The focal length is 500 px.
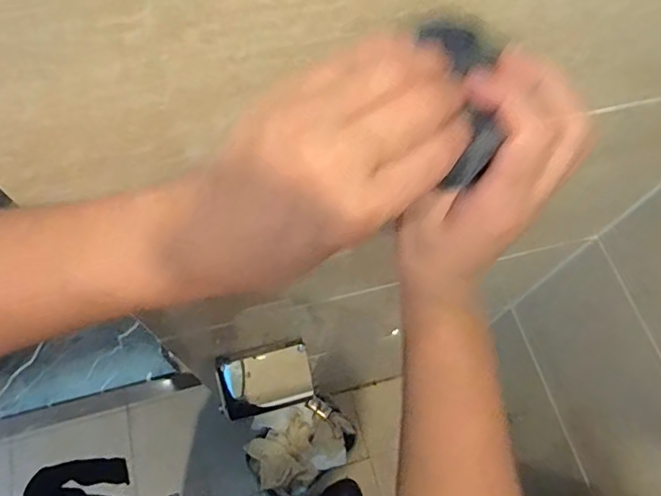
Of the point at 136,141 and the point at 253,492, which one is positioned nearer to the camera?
the point at 136,141

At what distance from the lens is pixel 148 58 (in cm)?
22.2

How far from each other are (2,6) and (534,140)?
0.723 feet

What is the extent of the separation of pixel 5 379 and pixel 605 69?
0.827 metres

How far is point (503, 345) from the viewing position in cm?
110.0

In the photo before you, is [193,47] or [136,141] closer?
[193,47]

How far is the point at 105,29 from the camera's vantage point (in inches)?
8.00

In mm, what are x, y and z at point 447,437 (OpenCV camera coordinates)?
(66, 107, 283)

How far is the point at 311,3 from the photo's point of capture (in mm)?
218

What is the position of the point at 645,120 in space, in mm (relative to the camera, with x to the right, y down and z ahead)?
(250, -102, 399)

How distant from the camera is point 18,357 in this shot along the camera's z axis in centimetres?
74.1

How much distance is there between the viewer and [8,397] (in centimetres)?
72.5

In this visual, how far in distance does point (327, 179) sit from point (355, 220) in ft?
0.064

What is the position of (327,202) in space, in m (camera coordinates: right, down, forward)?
(-0.001, -0.018, 0.193)

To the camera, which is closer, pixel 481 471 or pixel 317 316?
pixel 481 471

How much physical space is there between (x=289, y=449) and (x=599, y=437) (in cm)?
60.4

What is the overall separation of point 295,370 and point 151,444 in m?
0.806

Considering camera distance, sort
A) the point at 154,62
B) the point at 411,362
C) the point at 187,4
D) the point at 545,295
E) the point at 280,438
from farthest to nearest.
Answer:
the point at 280,438
the point at 545,295
the point at 411,362
the point at 154,62
the point at 187,4

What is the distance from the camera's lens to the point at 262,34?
22.6 cm

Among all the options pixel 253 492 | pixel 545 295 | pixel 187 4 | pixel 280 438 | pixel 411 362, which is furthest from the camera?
pixel 253 492

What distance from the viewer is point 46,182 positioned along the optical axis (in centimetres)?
27.8

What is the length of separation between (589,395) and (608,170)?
1.437 ft

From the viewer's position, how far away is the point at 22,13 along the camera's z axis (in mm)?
188
